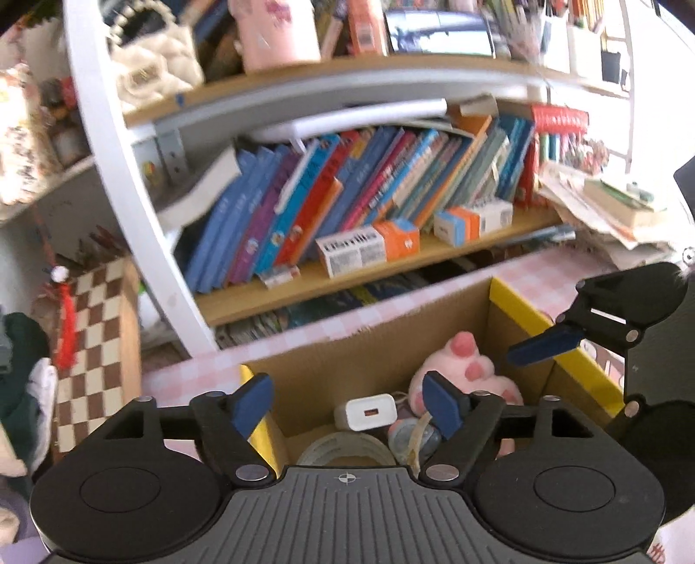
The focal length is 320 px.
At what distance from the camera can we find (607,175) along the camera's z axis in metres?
0.479

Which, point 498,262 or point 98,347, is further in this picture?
point 498,262

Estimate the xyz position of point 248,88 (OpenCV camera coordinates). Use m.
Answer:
(-0.109, -0.229, 0.285)

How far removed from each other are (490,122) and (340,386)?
1.652 ft

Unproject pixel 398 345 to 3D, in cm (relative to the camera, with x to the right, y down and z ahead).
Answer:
(4.2, 4.0, 27.5)

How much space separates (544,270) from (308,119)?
1.402 ft

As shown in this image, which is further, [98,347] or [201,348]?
[201,348]

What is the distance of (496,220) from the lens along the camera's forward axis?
496mm

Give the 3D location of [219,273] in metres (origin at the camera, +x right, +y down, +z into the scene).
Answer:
(-0.196, -0.038, 0.463)

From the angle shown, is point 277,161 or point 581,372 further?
point 277,161

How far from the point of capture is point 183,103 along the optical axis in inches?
10.02

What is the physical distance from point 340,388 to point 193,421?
0.210 metres

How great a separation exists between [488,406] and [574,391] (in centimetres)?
18.0

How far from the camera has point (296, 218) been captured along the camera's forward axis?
455 millimetres

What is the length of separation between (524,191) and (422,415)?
20.24 inches

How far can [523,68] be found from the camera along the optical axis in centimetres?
33.7

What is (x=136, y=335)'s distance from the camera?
1.177ft

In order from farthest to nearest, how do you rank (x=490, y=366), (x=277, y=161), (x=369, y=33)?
(x=277, y=161), (x=369, y=33), (x=490, y=366)

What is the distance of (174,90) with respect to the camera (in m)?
0.257

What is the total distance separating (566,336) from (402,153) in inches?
14.72

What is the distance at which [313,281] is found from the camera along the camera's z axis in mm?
459

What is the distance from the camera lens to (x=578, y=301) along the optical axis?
0.160m

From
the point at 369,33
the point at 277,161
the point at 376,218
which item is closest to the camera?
the point at 369,33
